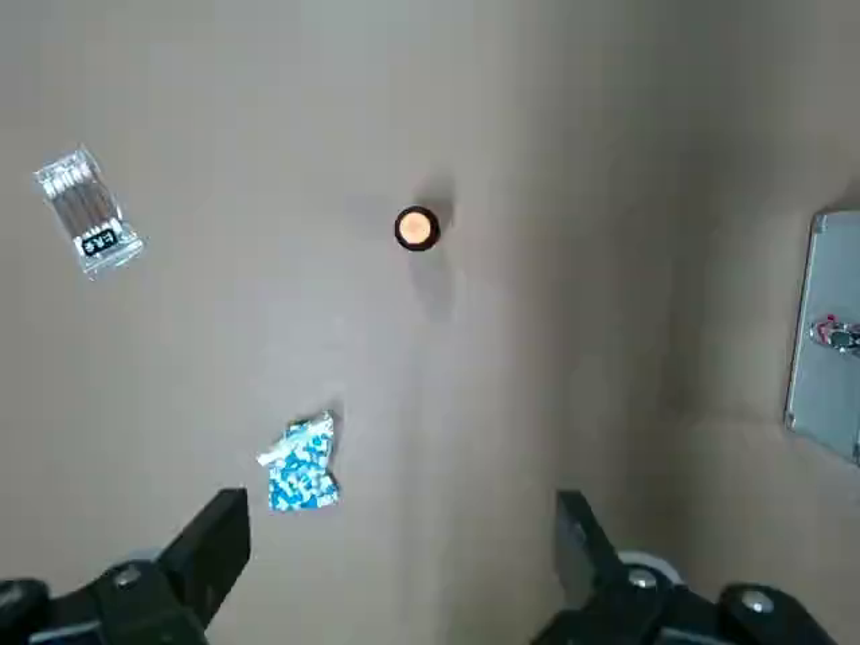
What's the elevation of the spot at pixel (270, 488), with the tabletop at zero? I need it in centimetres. 2.0 centimetres
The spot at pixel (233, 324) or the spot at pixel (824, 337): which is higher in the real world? the spot at pixel (824, 337)
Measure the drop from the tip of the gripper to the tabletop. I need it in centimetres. 44.9 centimetres
